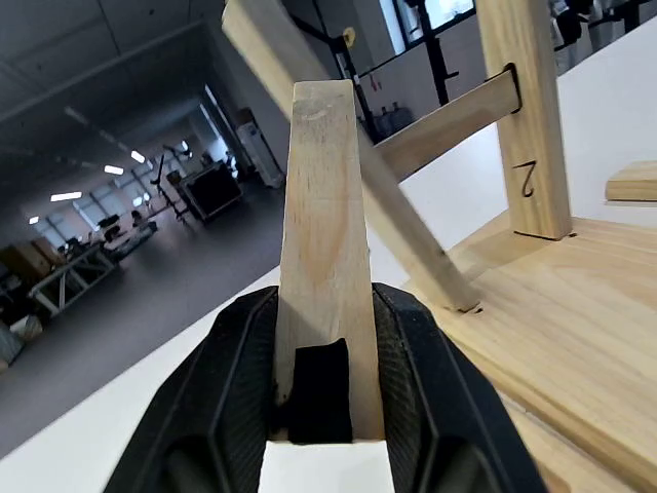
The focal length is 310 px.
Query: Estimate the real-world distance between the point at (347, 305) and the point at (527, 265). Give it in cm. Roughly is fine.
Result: 18 cm
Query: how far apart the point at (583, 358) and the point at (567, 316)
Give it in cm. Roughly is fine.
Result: 3 cm
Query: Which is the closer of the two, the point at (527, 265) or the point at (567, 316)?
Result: the point at (567, 316)
